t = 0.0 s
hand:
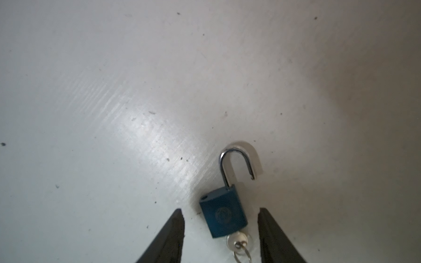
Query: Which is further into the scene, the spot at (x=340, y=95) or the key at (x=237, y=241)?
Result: Farther: the key at (x=237, y=241)
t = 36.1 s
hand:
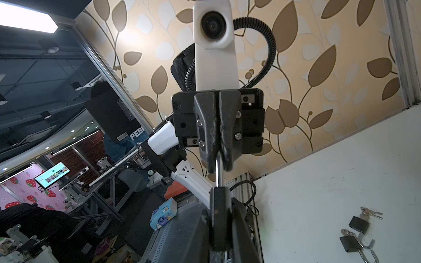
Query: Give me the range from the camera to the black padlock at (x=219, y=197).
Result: Approximately 8.8 centimeters.
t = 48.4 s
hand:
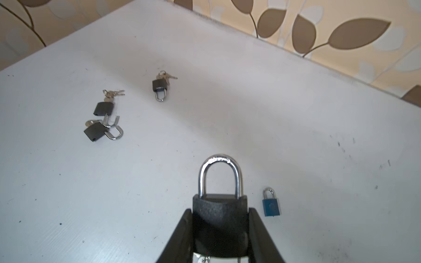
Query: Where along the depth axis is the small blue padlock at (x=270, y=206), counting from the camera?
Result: About 26.2 centimeters from the camera.
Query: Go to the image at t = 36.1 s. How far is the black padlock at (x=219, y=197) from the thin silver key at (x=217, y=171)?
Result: They're about 1.5 centimeters apart.
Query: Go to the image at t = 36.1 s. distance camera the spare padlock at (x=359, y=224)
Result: It's roughly 37.4 centimeters from the lens.
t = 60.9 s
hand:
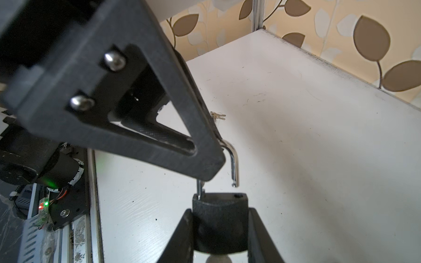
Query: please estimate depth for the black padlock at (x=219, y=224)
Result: The camera is 8.6 centimeters from the black padlock at (x=219, y=224).
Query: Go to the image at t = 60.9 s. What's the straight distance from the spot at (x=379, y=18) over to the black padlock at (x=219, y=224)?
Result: ~57.5 centimeters
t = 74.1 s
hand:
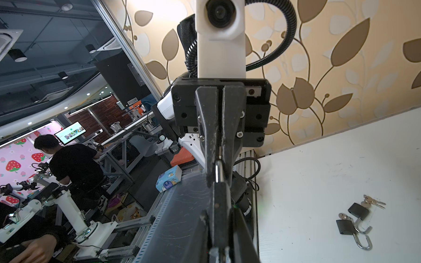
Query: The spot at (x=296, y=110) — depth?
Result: About 67.0 centimeters.
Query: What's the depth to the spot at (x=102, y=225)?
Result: Its depth is about 84.8 centimeters.
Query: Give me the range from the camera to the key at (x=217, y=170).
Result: Looks like 9.9 centimeters.
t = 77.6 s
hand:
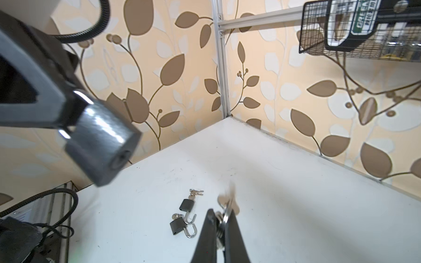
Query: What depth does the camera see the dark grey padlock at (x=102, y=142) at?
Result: About 7.9 centimeters.
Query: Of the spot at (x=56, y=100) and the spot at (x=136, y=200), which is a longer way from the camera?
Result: Probably the spot at (x=136, y=200).
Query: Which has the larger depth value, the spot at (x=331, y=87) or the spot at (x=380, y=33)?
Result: My answer is the spot at (x=331, y=87).
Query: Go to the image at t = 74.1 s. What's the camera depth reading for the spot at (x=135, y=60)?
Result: 71.2 centimeters.
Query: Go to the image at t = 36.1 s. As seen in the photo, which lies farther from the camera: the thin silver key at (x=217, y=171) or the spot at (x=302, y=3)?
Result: It's the spot at (x=302, y=3).
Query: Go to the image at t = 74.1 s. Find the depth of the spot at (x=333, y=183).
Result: Looks like 46.8 centimeters.
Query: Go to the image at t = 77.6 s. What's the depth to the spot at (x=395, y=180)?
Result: The camera is 40.5 centimeters from the spot at (x=395, y=180).
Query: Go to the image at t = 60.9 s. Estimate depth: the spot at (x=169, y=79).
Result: It's 6.8 centimeters away.
